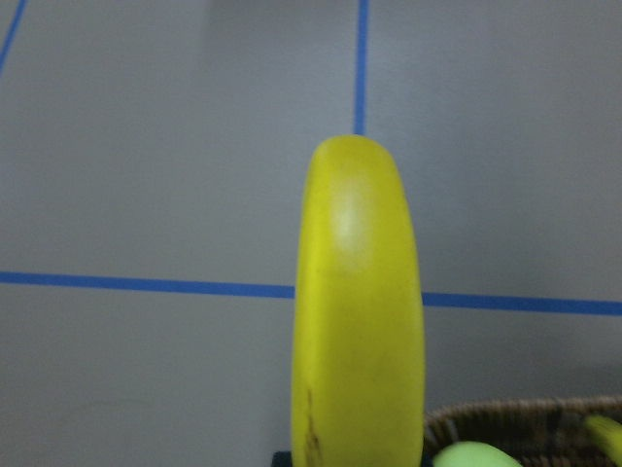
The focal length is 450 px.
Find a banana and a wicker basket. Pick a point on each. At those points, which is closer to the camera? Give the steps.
Banana: pixel (357, 367), depth ≈ 12.9 cm
Wicker basket: pixel (540, 432), depth ≈ 27.5 cm
Compare the depths: 12.9 < 27.5
Closer: banana
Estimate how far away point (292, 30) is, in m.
0.448
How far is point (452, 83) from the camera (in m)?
0.398
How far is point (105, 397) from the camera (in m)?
0.357
